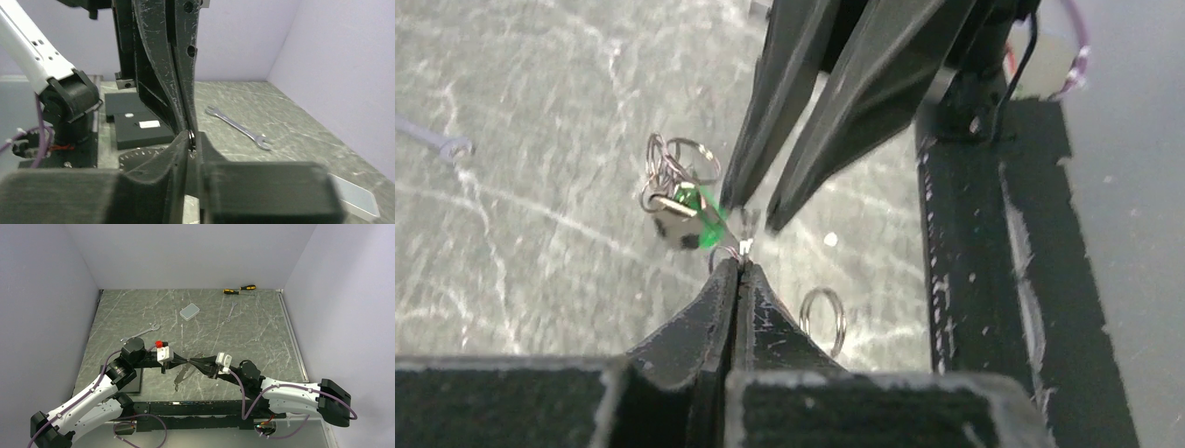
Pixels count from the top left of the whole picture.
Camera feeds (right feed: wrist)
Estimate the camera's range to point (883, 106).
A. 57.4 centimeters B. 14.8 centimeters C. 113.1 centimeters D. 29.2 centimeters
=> B. 14.8 centimeters
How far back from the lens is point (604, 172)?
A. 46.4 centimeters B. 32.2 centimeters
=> A. 46.4 centimeters
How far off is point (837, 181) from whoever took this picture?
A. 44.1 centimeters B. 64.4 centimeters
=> A. 44.1 centimeters
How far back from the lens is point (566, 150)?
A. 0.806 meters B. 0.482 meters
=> B. 0.482 meters
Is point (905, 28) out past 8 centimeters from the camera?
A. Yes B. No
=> A. Yes
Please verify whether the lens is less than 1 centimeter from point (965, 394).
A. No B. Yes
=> A. No
